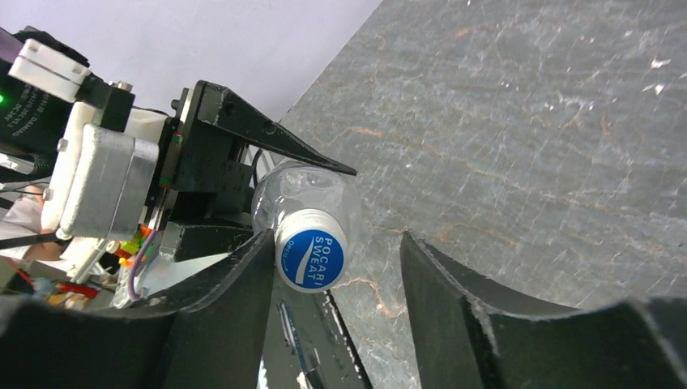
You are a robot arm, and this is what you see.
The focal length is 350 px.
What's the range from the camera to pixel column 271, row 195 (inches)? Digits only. 7.4
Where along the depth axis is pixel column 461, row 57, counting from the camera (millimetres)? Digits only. 430
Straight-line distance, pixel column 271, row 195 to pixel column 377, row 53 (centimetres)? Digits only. 46.1
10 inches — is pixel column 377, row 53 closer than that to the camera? No
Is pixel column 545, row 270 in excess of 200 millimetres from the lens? Yes
